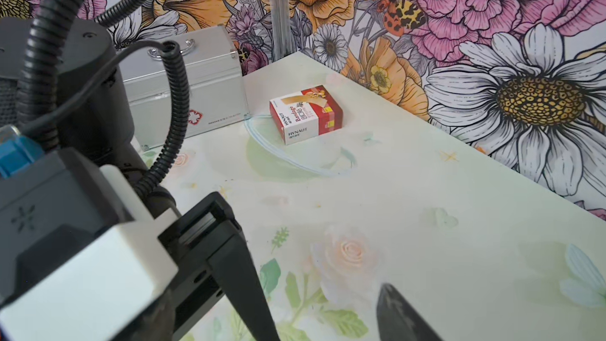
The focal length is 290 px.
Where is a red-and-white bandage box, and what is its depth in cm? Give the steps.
Pixel: (306, 112)
Opposite edges: (275, 123), (337, 104)
Span in pixels = √((337 - 275)² + (123 - 104)²) = 65 px
Actual span ≈ 13.9 cm
Depth = focal length × actual span / span in pixels = 290 × 13.9 / 65 = 62.0 cm
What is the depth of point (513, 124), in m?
0.477
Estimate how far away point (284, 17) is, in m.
0.847
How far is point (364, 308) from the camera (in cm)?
37.3
